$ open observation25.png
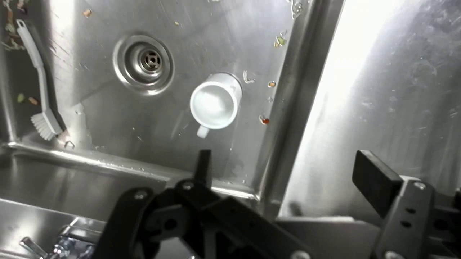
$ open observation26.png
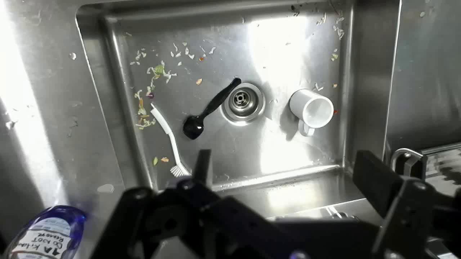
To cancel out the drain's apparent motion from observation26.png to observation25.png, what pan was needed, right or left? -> Left.
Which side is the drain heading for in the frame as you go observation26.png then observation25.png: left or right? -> Left.
